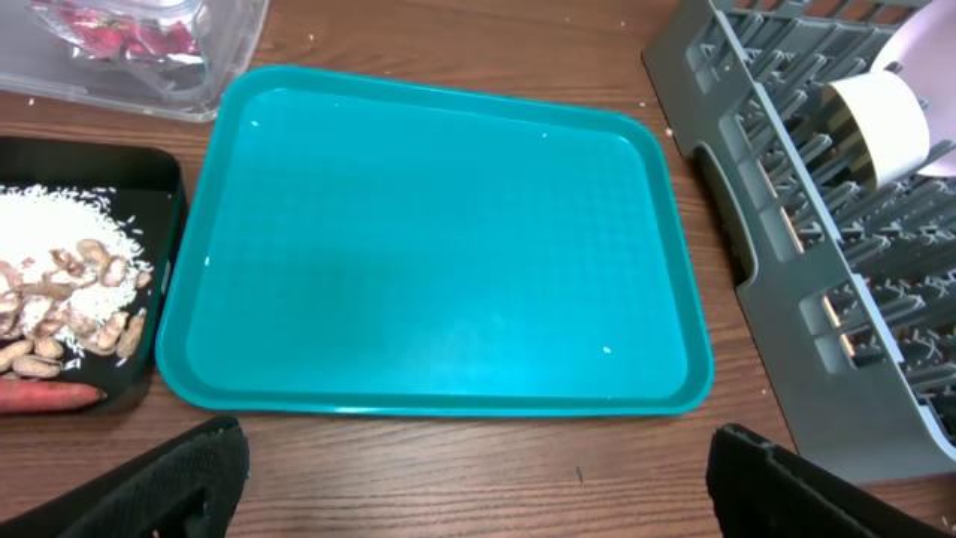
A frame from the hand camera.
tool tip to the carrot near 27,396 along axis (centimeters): 14.2
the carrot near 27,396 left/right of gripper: left
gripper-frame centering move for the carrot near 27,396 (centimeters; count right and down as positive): (-25.6, 11.2)
